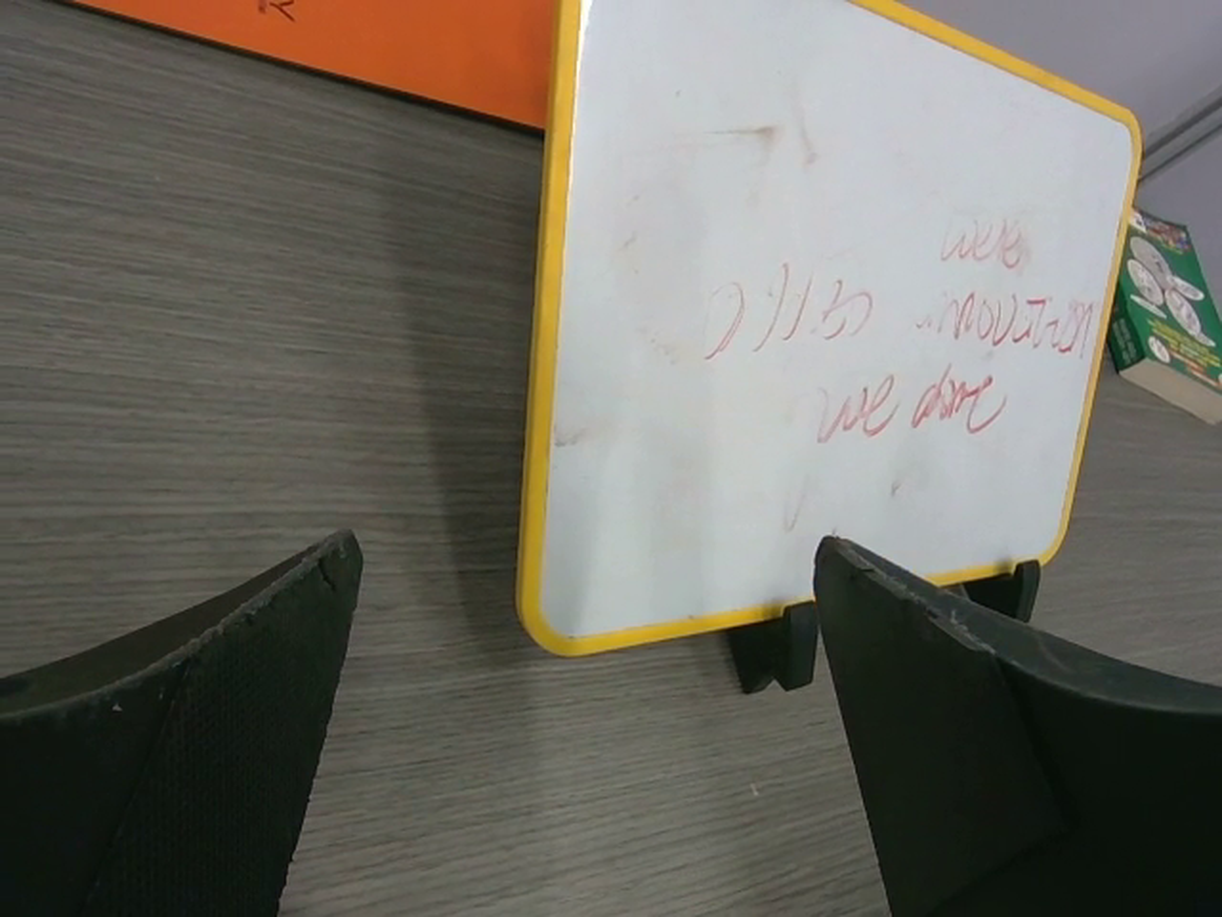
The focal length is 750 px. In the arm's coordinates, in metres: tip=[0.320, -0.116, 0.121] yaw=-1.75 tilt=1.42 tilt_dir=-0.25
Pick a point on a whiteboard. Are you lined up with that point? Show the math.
Whiteboard: at (829, 247)
Going straight down, the gripper lands at: (440, 675)
Gap right in the picture ≈ 0.087 m
Gap up in the picture ≈ 0.127 m
Picture right, in the arm's axes = (cos(yaw), sin(yaw)) = (cos(-1.75), sin(-1.75)) = (-0.178, -0.984)
Picture up, in the arm's axes = (-sin(yaw), cos(yaw)) = (0.984, -0.178)
Move = gap right × picture right + gap up × picture up = 0.087 × (-0.178, -0.984) + 0.127 × (0.984, -0.178) = (0.109, -0.108) m
Target = tip + move = (0.320, -0.116) + (0.109, -0.108) = (0.429, -0.224) m
Length of the move = √(0.109² + (-0.108)²) = 0.153 m
Lined up (within 0.02 m)? 0.153 ≥ 0.02, so no
